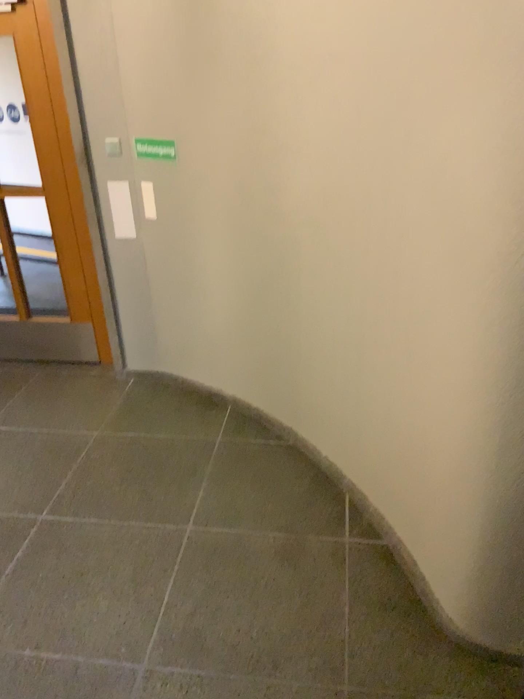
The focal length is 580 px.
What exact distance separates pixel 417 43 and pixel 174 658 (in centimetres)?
224

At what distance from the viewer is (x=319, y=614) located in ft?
7.42

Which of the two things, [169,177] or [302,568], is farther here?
[169,177]

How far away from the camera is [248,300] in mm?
3141

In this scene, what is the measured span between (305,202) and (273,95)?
480mm

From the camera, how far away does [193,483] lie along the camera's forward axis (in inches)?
117

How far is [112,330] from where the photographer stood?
3809mm

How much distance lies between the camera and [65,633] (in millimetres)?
2221

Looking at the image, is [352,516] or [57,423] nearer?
[352,516]

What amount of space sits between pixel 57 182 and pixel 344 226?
6.82 feet

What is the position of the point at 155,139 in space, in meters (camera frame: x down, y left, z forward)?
(-1.10, 0.57, 3.13)

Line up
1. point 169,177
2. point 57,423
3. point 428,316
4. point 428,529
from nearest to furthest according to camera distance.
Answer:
point 428,316, point 428,529, point 169,177, point 57,423

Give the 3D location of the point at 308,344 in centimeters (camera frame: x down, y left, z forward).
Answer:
(1, -23, 283)

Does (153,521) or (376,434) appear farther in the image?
(153,521)

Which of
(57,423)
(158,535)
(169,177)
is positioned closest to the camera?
(158,535)

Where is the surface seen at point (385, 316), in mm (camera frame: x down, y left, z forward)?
(-97, -481, 2246)

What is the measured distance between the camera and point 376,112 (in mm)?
2020

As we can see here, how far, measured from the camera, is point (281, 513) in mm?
2754

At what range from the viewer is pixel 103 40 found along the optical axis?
9.94ft

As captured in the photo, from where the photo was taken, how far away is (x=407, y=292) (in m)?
2.07

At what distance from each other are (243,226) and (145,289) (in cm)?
96

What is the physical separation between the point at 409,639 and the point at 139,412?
6.73ft

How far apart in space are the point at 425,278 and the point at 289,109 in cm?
104
